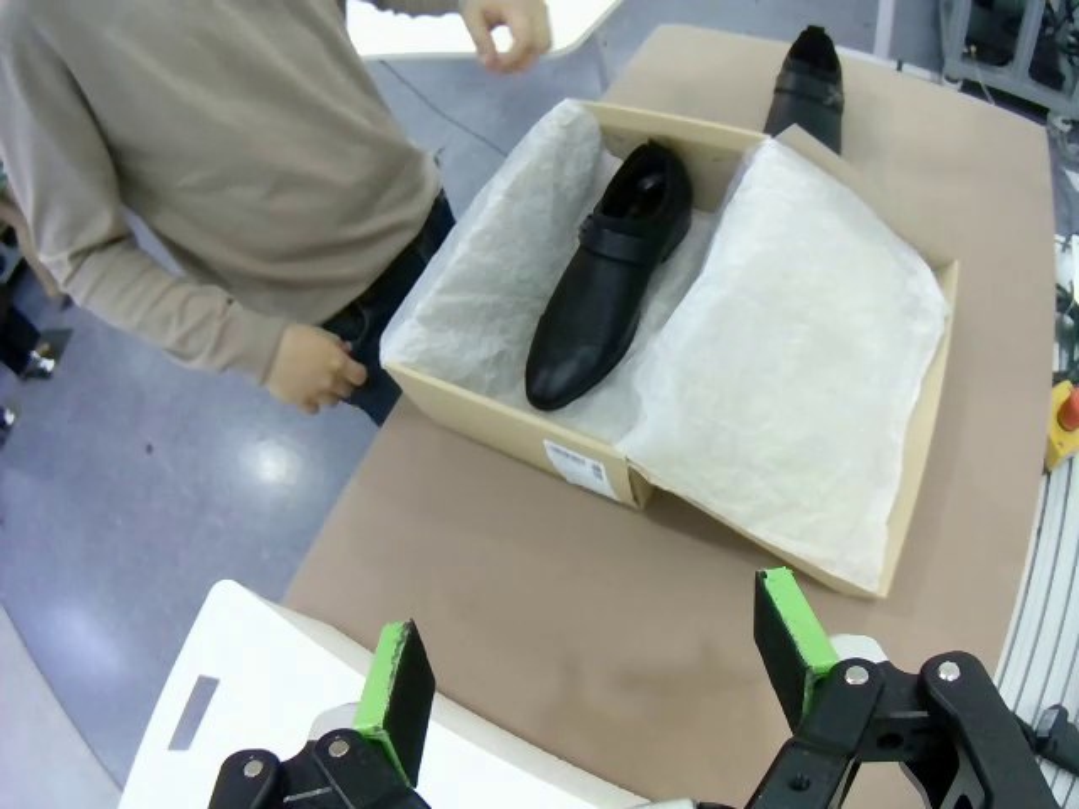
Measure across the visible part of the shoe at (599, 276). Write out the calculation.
True size ≈ 7.3 cm
Endpoints: (570, 262), (643, 299)
Size in the image = √((643 - 570)² + (299 - 262)²) = 82 px
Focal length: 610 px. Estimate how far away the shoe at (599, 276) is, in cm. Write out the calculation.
Distance = focal length × true size / size in the image = 610 × 7.3 / 82 = 54.3 cm
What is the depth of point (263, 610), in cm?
38.2
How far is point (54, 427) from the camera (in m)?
2.193
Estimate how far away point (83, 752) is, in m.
1.486
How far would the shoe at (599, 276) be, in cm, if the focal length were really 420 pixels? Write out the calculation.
Distance = focal length × true size / size in the image = 420 × 7.3 / 82 = 37.4 cm
